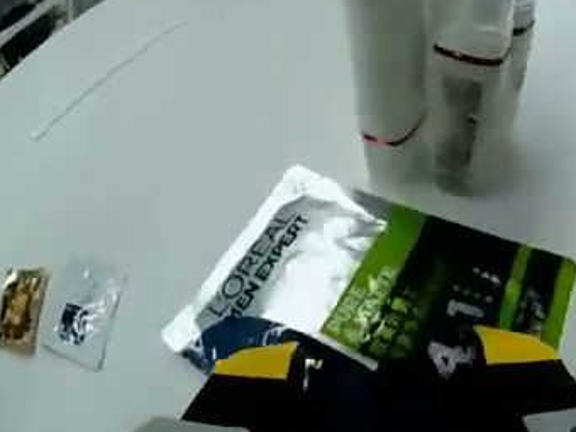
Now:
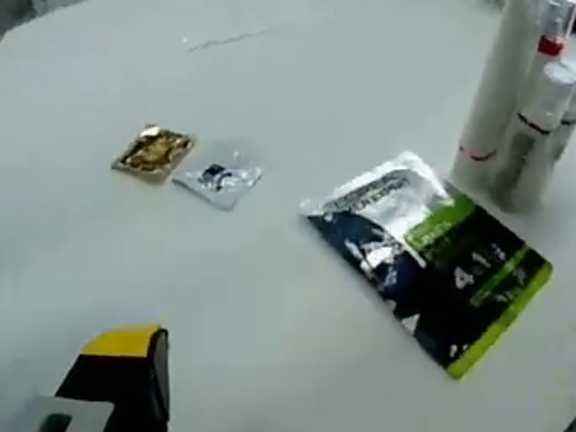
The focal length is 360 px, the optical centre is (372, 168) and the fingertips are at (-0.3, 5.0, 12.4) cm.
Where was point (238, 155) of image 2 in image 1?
[89, 275]
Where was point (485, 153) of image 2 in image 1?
[407, 129]
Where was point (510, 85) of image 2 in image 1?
[402, 8]
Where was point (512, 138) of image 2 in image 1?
[441, 87]
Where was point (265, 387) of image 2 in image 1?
out of view
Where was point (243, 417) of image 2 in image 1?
out of view
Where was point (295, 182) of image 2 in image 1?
[161, 285]
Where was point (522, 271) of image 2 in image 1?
[534, 294]
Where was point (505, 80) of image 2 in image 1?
[389, 3]
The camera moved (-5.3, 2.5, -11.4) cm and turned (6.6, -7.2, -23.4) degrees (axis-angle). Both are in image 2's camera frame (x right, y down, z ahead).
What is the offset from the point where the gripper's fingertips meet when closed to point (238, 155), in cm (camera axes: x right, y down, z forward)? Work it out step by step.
In image 1: (89, 275)
Lens distortion: too large to triangulate
Depth ≈ 29.3 cm
Right of the camera ≈ -11.4 cm
Down from the camera ≈ -1.2 cm
From the fingertips = (right, down, depth) - fingertips = (-11.4, -1.2, 29.3) - (-0.3, 5.0, 12.4) = (-11.1, -6.2, 16.9) cm
If I closed now, would that point be between the fingertips? no
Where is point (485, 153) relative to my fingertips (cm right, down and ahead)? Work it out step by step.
In image 1: (407, 129)
Lens distortion: small
Without the rotation = (407, 129) rotated by (-6.6, 7.2, 23.4) degrees = (457, 196)
Parallax in y = 196 - 153 = 43 px
Pixels from centre = 196 - 168 = 28 px
Depth = (focal length * move down - pixels from centre * move ahead) / parallax = (360 * 2.5 - 28 * (-11.4)) / 43 = (900 - (-319.2)) / 43 = 1219.2 / 43 = 28.4 cm
Right of the camera ≈ 9.2 cm
Down from the camera ≈ -1.3 cm
From the fingertips = (right, down, depth) - fingertips = (9.2, -1.3, 28.4) - (-0.3, 5.0, 12.4) = (9.5, -6.3, 16.0) cm
If I closed now, would that point be between the fingertips? no
